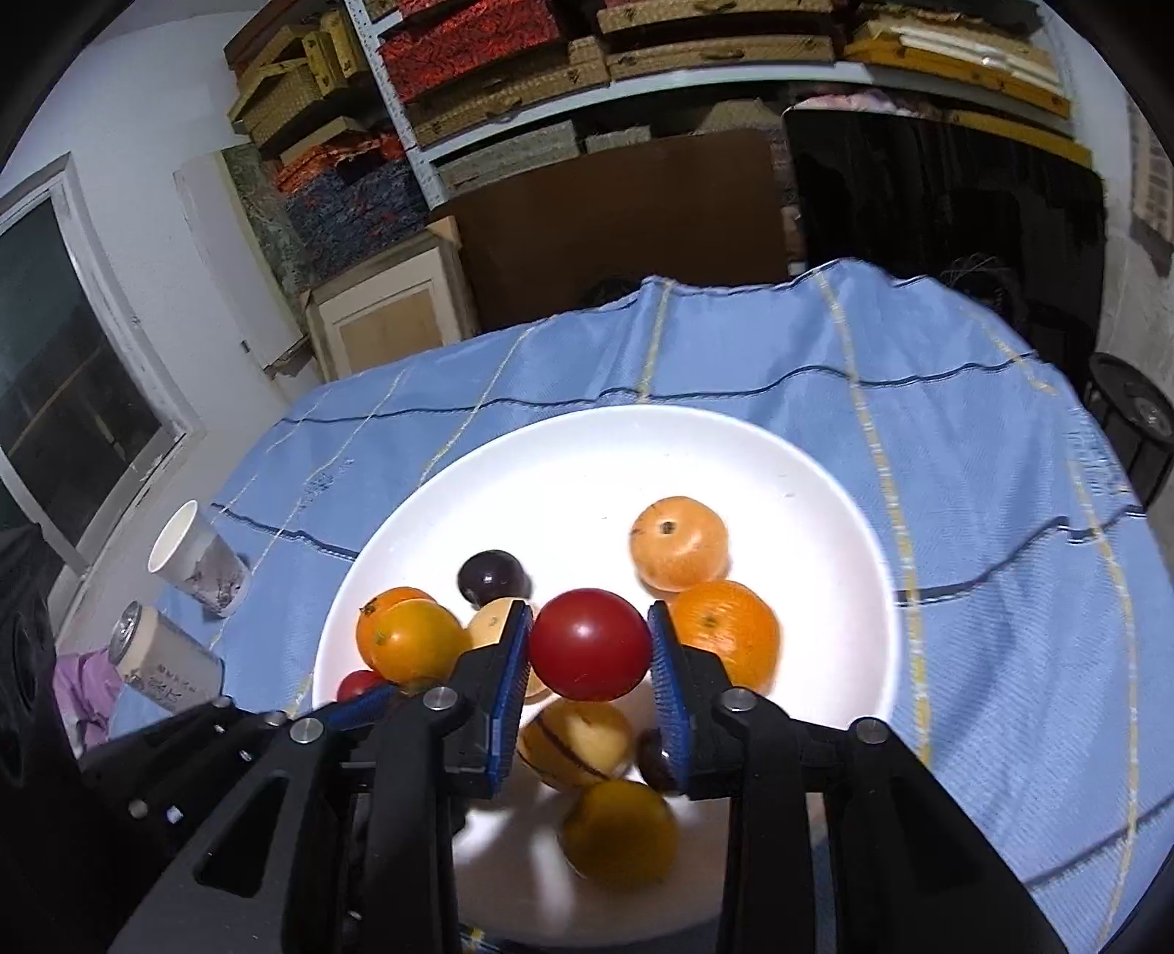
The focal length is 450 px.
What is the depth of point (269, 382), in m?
1.200
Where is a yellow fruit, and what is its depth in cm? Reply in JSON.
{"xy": [617, 836], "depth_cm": 10.4}
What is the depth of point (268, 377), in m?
1.196
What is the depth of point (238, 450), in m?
1.117
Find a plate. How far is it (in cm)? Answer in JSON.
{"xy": [556, 492], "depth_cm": 25.8}
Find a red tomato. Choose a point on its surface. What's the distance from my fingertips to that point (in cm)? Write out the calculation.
Where the fingertips would meet: pixel (593, 624), depth ≈ 12.9 cm
Red tomato: pixel (588, 637), depth ≈ 10.9 cm
Forward = object depth - fingertip depth = 10.9 - 12.9 = -2.0 cm
Right of the fingertips ≈ -0.1 cm
Down from the fingertips ≈ -0.2 cm
Total distance = √(forward² + right² + down²) = √((-2.0)² + (-0.1)² + (-0.2)²) = 2.0 cm
